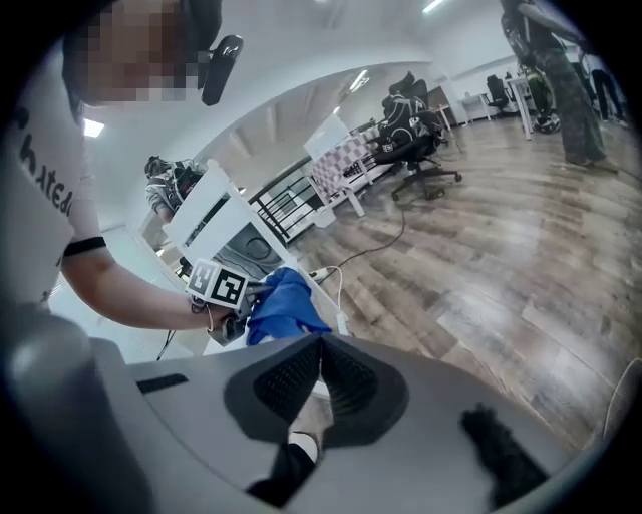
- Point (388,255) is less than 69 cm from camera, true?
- no
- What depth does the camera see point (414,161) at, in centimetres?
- about 111.7 cm
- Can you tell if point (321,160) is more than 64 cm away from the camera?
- yes
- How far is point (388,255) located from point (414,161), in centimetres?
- about 98.4 cm
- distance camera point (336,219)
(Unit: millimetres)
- about 2057 mm
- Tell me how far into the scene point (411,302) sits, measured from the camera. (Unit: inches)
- about 23.0 in
